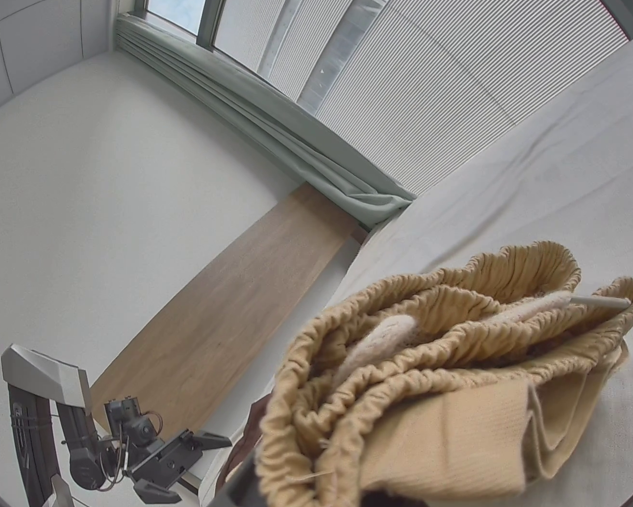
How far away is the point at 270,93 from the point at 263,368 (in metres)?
1.293

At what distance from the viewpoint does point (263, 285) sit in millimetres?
1032

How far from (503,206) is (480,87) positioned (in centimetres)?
70.2

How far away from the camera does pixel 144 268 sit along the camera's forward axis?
2.908ft

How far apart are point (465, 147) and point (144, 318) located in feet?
4.832

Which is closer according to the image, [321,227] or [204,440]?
[204,440]

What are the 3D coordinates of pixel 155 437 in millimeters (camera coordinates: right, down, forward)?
(-219, 240, 241)

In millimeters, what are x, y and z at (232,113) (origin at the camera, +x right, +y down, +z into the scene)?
(-477, -806, 1304)

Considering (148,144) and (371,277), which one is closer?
(371,277)

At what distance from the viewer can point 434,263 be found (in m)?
0.519

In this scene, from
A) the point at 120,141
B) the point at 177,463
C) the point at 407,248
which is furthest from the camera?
the point at 120,141

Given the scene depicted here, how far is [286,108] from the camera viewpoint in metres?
1.168

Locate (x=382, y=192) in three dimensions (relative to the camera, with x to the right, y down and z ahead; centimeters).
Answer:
(32.8, -30.8, 121.9)

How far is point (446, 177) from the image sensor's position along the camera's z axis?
0.984 m

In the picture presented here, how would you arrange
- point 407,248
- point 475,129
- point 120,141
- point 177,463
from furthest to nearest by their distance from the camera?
point 120,141 → point 475,129 → point 407,248 → point 177,463

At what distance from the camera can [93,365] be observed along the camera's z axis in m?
0.637

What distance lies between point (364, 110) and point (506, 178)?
2.593 ft

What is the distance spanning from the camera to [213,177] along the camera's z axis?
123.2 centimetres

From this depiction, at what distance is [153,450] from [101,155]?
57.21 inches

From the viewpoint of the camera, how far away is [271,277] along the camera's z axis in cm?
106.5

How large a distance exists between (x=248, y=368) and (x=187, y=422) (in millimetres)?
303

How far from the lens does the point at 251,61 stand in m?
1.221

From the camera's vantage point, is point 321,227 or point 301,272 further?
point 321,227
